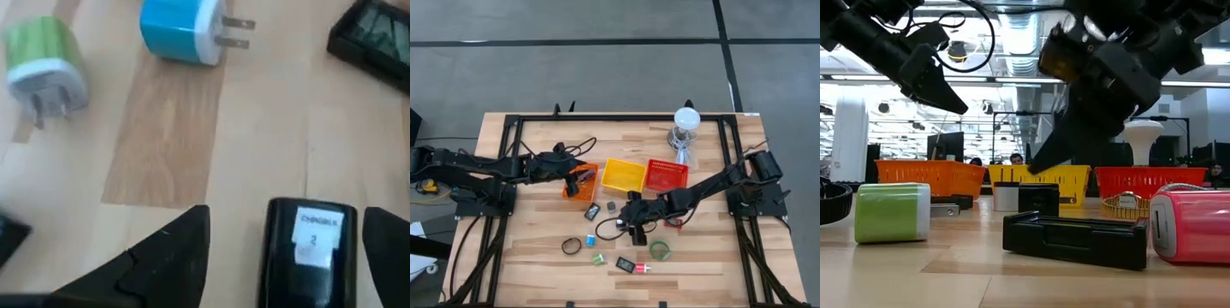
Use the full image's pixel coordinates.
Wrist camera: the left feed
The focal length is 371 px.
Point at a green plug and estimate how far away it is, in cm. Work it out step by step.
Location: (45, 61)
Opposite edges: (29, 20), (56, 114)
Size in the image = sqrt((56 - 29)^2 + (114 - 20)^2) = 98 px
Actual size: about 4.4 cm
Distance from the camera = focal length * actual size / size in the image = 371 * 4.4 / 98 = 16.7 cm
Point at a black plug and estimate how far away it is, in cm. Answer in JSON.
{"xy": [309, 260], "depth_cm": 12.0}
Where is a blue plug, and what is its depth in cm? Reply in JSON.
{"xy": [184, 26], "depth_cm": 16.8}
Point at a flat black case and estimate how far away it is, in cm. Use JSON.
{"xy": [400, 47], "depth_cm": 17.4}
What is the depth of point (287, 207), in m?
0.13
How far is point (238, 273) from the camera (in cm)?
14.7
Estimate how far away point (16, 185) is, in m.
0.17
